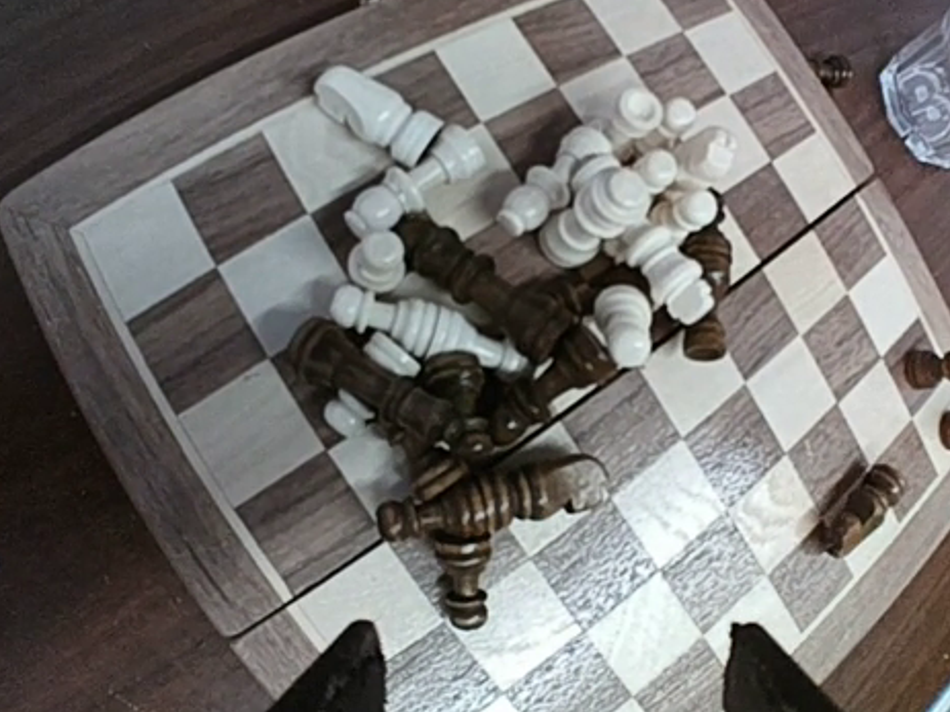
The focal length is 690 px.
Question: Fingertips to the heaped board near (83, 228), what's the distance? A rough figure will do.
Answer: The heaped board near (83, 228) is 17 centimeters away.

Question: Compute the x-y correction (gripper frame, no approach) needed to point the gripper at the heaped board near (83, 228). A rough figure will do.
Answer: The gripper should go 14 centimeters to the left and 4 centimeters up.

